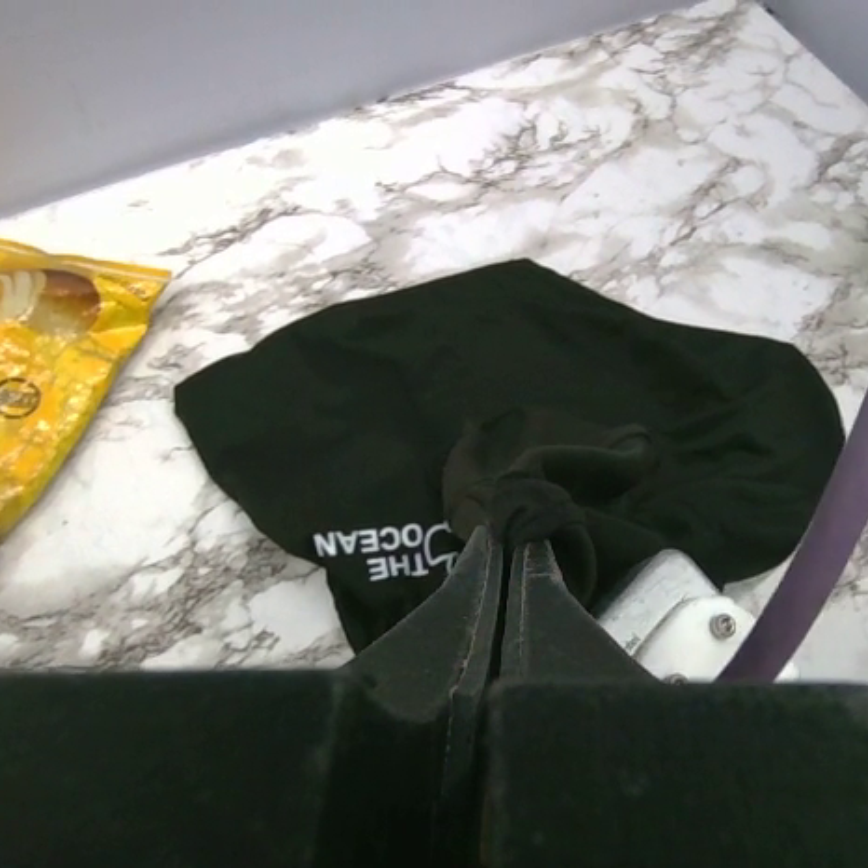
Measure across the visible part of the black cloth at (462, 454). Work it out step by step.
Actual span ≈ 37.4 cm
Edges: (238, 503), (819, 378)
Span in the image = √((819 - 238)² + (503 - 378)²) = 594 px
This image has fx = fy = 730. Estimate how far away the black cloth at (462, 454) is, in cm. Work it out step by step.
Distance = focal length · actual span / span in the image = 730 · 37.4 / 594 = 46.0 cm
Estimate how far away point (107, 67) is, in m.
0.458
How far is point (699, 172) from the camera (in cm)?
61.3
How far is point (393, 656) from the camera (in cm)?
8.4
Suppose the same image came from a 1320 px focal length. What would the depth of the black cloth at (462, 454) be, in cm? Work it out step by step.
Distance = focal length · actual span / span in the image = 1320 · 37.4 / 594 = 83.1 cm
